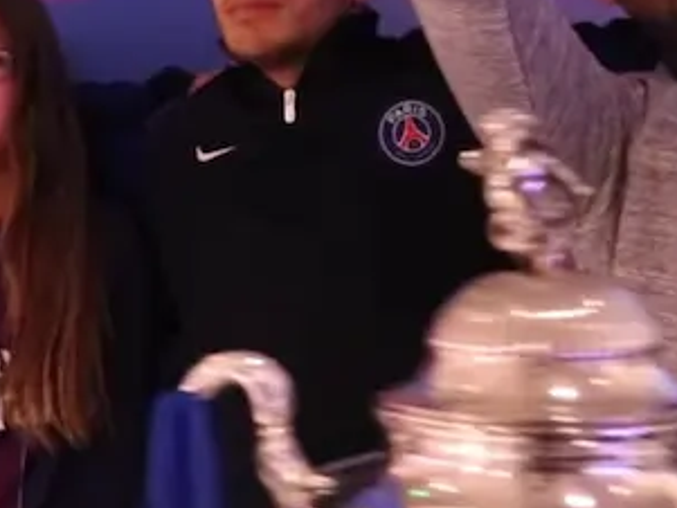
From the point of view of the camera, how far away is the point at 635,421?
0.59 meters

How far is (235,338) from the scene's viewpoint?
1.39 m

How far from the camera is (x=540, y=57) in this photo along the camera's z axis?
112 centimetres

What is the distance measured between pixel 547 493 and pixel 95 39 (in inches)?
53.7

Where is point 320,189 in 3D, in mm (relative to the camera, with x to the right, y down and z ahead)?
(-18, -64, 1404)

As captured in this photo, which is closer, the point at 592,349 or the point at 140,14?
the point at 592,349

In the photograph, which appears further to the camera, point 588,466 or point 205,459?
point 205,459

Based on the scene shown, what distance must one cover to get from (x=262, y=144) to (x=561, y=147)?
36cm

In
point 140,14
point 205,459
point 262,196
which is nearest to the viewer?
point 205,459

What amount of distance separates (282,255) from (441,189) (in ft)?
0.58

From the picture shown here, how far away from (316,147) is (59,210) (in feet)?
0.92

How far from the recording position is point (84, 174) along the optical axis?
1.51m

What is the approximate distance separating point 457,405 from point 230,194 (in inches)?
33.7

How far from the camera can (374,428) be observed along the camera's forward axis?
1.34m

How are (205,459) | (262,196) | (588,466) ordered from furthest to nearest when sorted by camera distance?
(262,196)
(205,459)
(588,466)

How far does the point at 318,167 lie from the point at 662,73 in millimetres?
343

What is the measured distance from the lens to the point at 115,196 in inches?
62.9

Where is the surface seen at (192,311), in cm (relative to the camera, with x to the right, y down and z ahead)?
(-15, 6, 145)

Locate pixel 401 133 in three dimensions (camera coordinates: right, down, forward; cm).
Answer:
(6, -12, 143)

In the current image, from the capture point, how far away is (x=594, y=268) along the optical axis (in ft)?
3.94

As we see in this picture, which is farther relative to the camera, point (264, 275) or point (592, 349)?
point (264, 275)

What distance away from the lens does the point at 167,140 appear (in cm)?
153

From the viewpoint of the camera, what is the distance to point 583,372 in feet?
1.98
